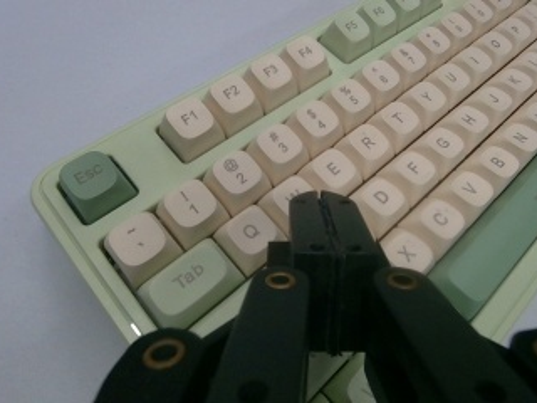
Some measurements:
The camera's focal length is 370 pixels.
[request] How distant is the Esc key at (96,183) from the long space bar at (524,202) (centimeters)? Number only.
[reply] 14.7
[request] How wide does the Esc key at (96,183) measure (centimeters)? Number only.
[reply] 2.0
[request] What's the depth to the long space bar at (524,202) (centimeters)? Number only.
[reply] 13.1
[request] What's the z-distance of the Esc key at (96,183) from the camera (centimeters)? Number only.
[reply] 11.3
